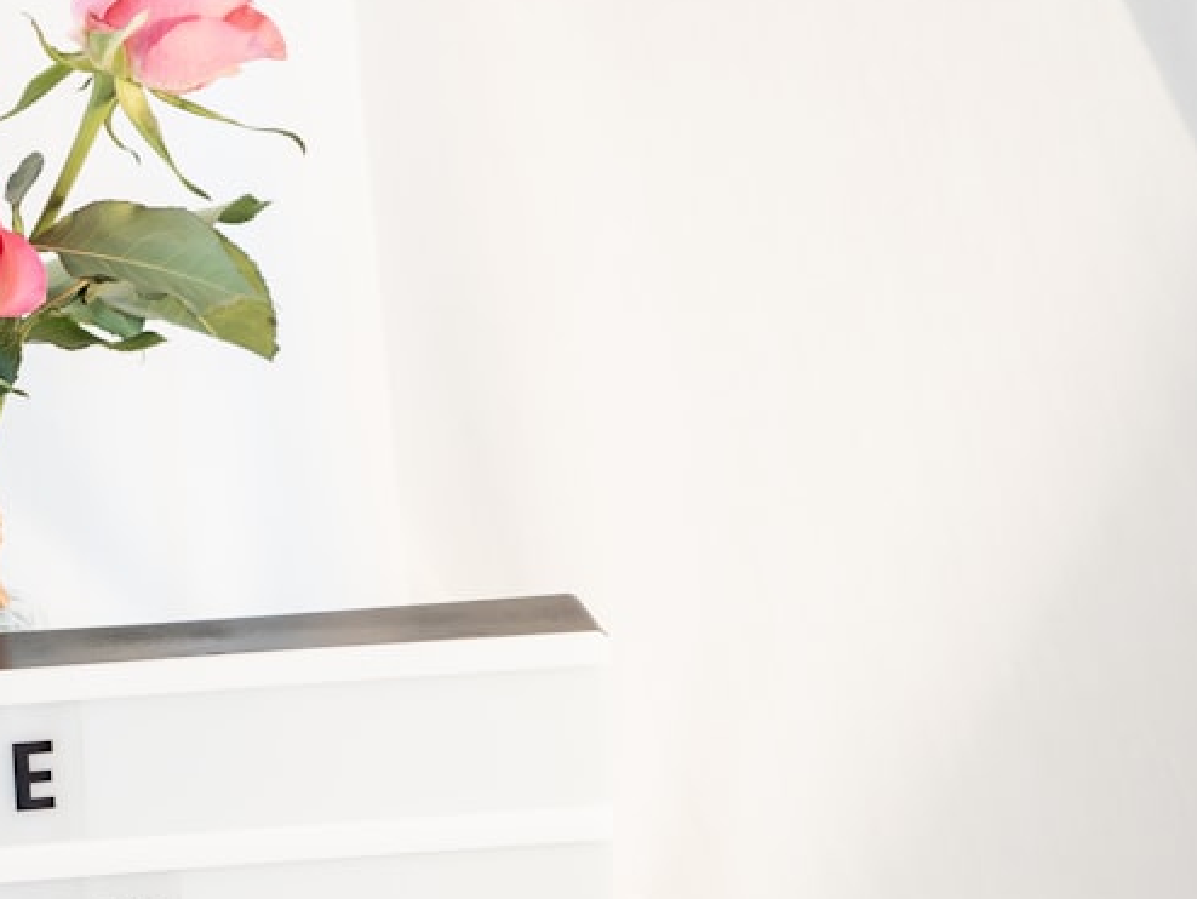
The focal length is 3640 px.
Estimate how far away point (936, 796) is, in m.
1.307
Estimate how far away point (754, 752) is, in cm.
129.7
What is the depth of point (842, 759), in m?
1.302
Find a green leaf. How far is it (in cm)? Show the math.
Pixel: (168, 270)
Endpoints: (61, 221), (272, 318)
Size in the image = sqrt((272 - 61)^2 + (318 - 221)^2) = 232 px
Real size: about 6.3 cm
Distance = focal length * real size / size in the image = 3640 * 6.3 / 232 = 98.8 cm
